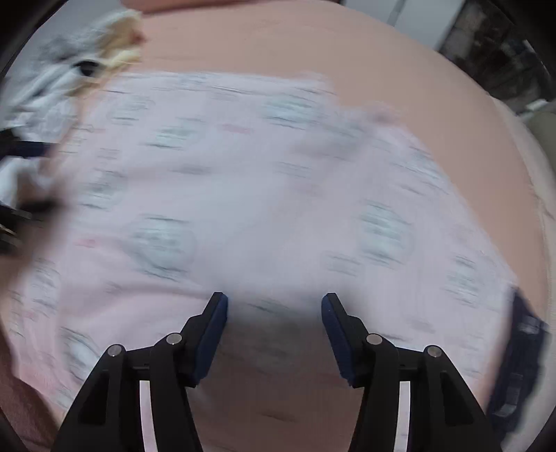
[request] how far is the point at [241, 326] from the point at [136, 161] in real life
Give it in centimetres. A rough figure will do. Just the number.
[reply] 14
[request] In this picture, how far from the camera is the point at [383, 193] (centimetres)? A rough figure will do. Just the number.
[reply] 15
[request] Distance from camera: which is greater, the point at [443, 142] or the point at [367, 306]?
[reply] point at [443, 142]
